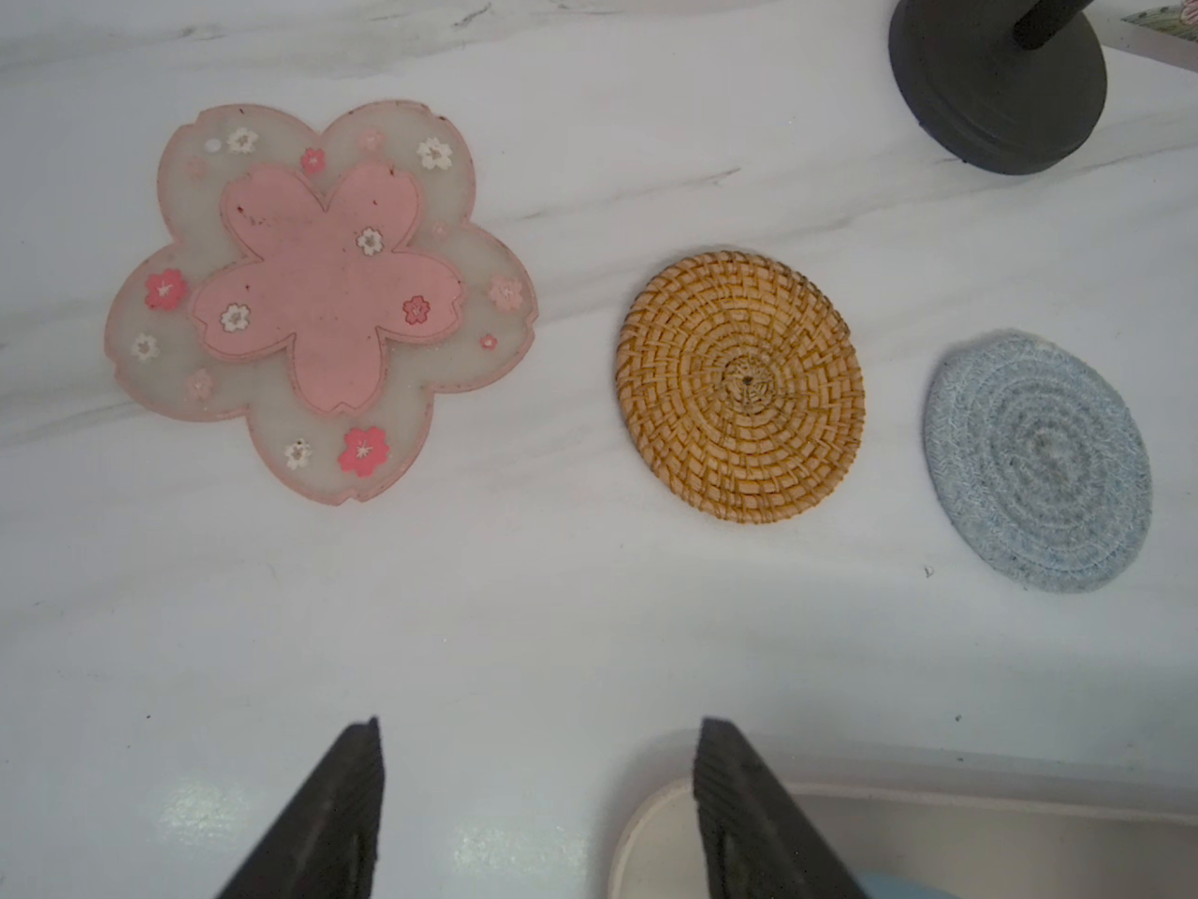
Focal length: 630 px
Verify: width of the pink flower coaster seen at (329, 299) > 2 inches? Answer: Yes
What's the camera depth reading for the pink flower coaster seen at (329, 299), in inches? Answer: About 9.5 inches
